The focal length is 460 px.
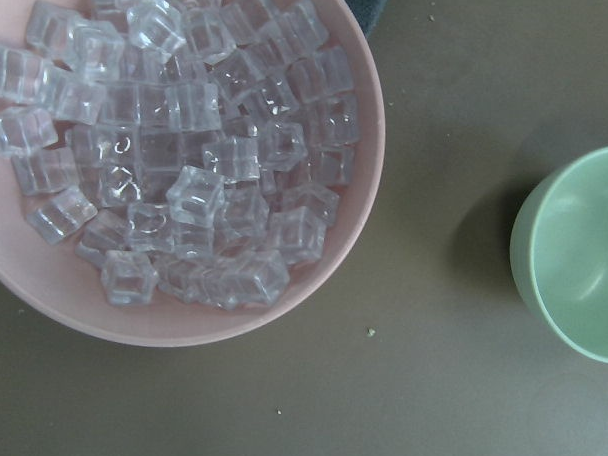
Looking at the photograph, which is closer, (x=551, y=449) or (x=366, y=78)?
(x=366, y=78)

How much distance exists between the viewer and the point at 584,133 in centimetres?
34.8

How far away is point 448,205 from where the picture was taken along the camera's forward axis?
33.3 cm

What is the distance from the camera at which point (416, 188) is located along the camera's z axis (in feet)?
1.079

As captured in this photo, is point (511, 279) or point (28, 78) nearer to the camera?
point (28, 78)

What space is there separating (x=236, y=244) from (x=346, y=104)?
0.096 meters

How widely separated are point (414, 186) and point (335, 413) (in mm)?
169

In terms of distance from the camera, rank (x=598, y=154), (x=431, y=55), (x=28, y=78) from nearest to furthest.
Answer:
(x=28, y=78)
(x=598, y=154)
(x=431, y=55)

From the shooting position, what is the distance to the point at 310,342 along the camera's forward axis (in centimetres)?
31.9

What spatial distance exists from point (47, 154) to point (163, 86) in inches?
2.78

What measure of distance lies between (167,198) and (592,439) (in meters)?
0.360

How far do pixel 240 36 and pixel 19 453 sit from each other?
29.1cm

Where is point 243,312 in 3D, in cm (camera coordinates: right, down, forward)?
(-3.0, 4.2, 23.0)

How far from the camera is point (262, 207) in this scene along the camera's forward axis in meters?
0.258

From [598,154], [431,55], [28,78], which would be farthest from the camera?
[431,55]

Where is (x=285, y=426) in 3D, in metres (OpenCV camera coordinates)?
(-0.013, 0.136, 0.317)

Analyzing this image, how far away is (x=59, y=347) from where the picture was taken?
294mm

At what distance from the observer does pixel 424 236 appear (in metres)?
0.330

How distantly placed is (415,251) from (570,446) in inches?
7.69

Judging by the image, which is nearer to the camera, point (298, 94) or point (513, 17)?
point (298, 94)

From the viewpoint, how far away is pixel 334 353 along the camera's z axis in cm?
32.2

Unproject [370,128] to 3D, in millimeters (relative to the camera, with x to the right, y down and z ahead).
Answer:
(33, -49, 229)

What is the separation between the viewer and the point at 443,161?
33.2 cm
